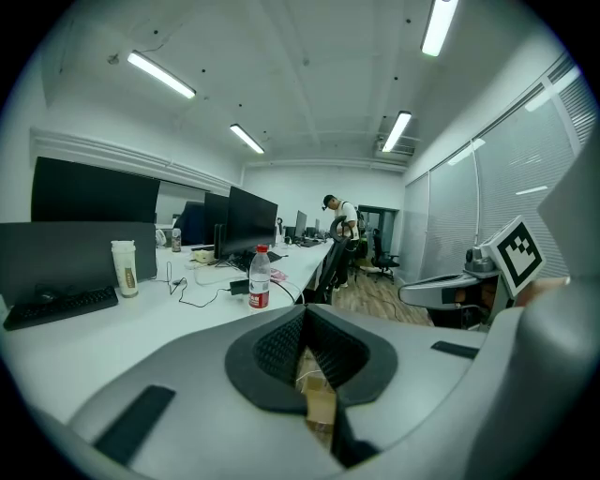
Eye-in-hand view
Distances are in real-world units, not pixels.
**Find the distance between the spot at pixel (313, 300) and the spot at pixel (224, 180).**
It's about 3.68 m.

**Can you tell how far the spot at pixel (224, 180) is from the camera?**
3.24 m or so.

**Which is at less depth: the spot at pixel (393, 170) or the spot at pixel (204, 122)?**
That's the spot at pixel (204, 122).

**Verify: the spot at pixel (224, 303) has smaller depth from the camera than the spot at pixel (206, 156).**
yes

**Is it the spot at pixel (309, 133) or the spot at pixel (313, 300) that's closer to the camera?**
The spot at pixel (313, 300) is closer.

